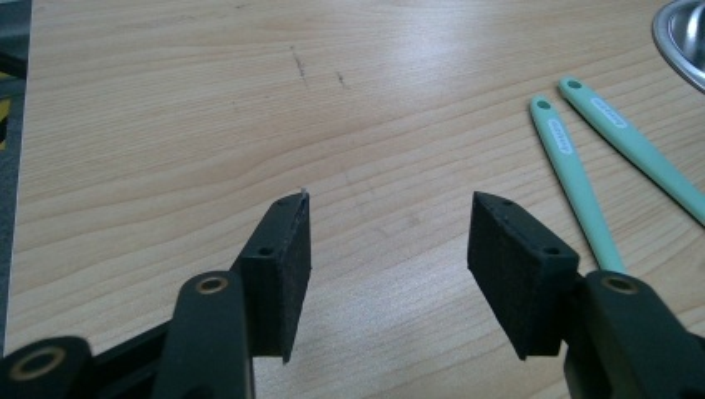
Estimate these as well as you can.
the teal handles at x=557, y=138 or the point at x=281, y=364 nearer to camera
point at x=281, y=364
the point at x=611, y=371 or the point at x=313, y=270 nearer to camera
point at x=611, y=371
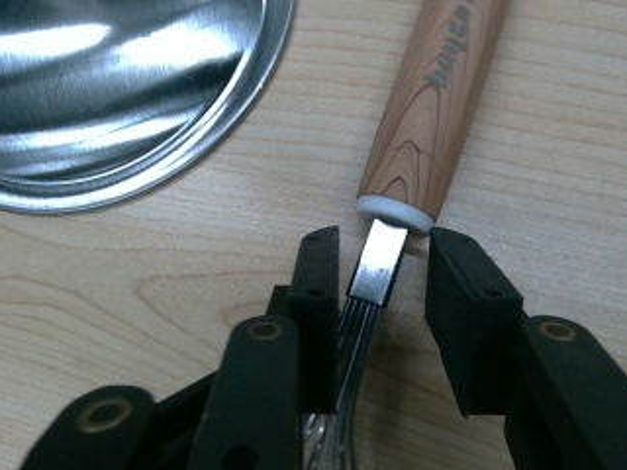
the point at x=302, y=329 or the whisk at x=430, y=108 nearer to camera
point at x=302, y=329
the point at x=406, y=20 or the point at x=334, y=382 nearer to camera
point at x=334, y=382
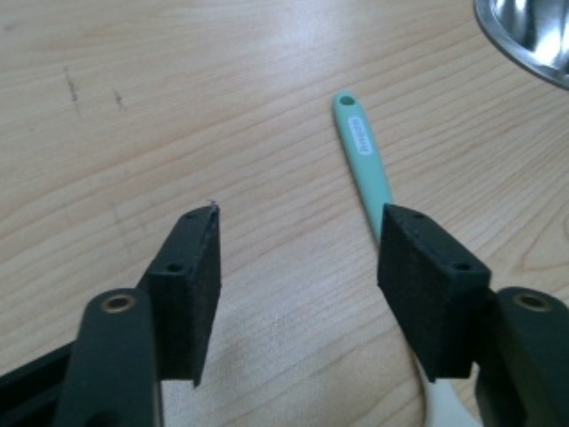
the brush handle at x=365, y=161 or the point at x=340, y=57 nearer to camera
brush handle at x=365, y=161
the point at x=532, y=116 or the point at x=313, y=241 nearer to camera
point at x=313, y=241
